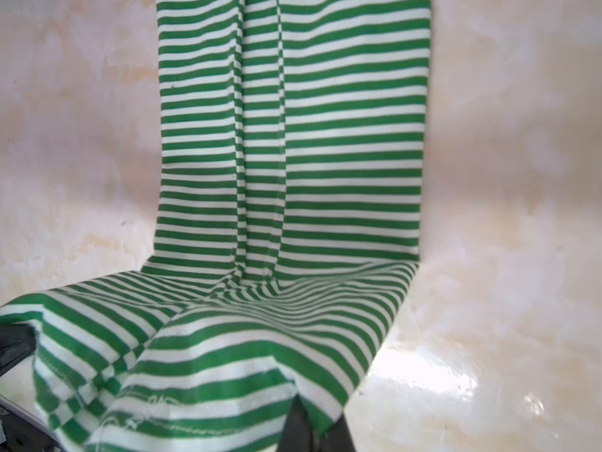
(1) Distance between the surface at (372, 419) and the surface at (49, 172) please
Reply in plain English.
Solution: The distance is about 361 millimeters.
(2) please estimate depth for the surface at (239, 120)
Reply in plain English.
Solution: About 229 millimeters.
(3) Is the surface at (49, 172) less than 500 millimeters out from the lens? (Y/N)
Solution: Y
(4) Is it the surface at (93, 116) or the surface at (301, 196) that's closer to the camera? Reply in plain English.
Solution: It's the surface at (301, 196).
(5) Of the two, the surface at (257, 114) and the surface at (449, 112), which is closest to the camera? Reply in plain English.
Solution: The surface at (449, 112), I think.
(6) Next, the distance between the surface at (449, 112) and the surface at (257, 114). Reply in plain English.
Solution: Estimated: 124 millimeters.
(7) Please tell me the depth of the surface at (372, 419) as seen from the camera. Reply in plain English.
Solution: 216 millimeters, roughly.
